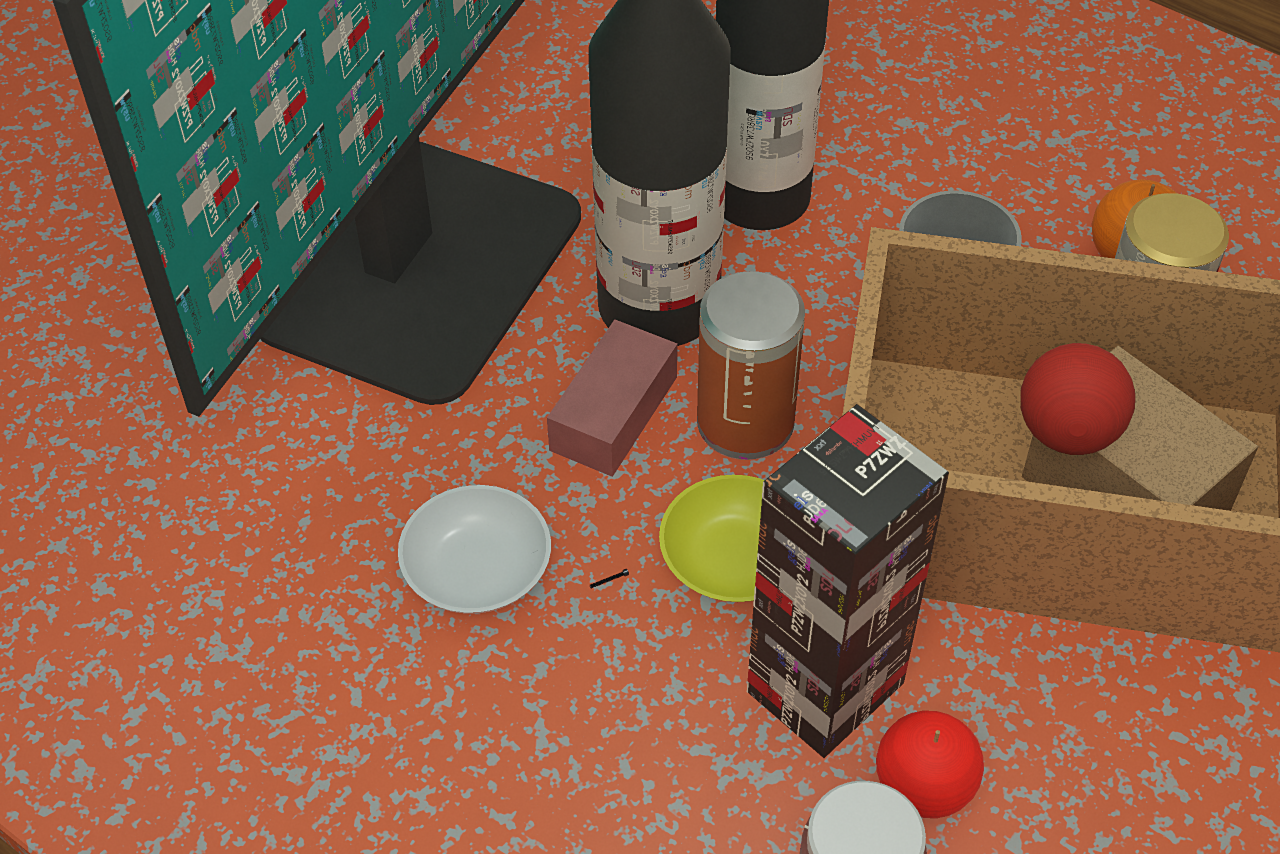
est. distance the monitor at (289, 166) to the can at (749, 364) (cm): 30.5
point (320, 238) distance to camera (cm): 116.2
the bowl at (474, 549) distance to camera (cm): 118.0
